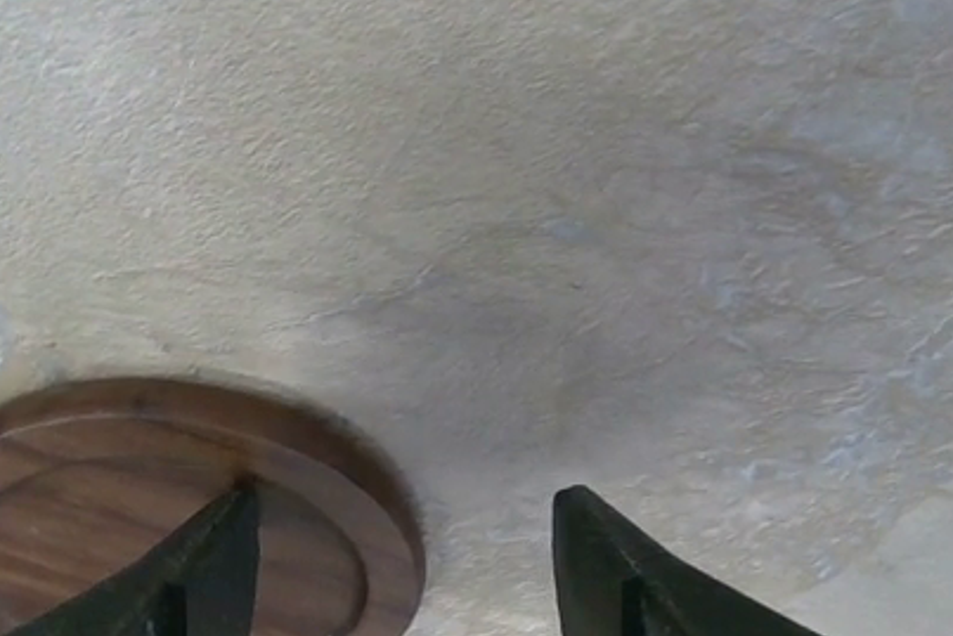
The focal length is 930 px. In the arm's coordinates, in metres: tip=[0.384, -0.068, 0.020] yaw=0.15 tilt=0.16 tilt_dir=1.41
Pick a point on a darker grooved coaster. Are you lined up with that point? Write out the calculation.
Darker grooved coaster: at (72, 478)
Going straight down, the gripper lands at: (402, 475)
Offset right in the picture ≈ -0.053 m
Offset up in the picture ≈ 0.006 m
Picture right, in the arm's axes = (cos(yaw), sin(yaw)) = (cos(0.15), sin(0.15)) = (0.989, 0.149)
Picture up, in the arm's axes = (-sin(yaw), cos(yaw)) = (-0.149, 0.989)
Move = offset right * picture right + offset up * picture up = -0.053 * (0.989, 0.149) + 0.006 * (-0.149, 0.989) = (-0.053, -0.002) m
Target = tip + move = (0.384, -0.068) + (-0.053, -0.002) = (0.331, -0.070) m
Distance to move = sqrt((-0.053)^2 + (-0.002)^2) = 0.053 m
Lined up (within 0.02 m)? 0.053 >= 0.02, so no
